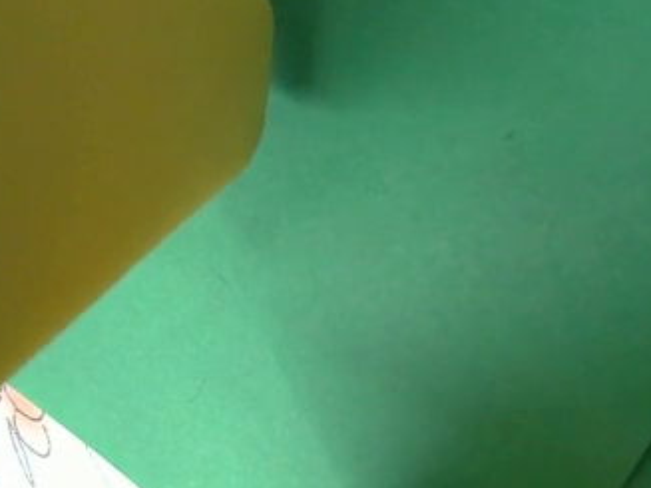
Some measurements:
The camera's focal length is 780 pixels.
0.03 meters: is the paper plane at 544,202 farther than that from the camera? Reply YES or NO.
YES
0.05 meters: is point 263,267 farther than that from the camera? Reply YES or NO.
YES
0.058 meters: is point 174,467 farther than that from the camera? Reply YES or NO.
YES
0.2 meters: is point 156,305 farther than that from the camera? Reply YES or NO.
NO
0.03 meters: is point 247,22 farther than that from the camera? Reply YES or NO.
YES
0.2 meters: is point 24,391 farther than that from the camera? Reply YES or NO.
NO
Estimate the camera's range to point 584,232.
0.063 meters
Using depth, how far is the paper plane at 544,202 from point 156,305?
0.055 meters
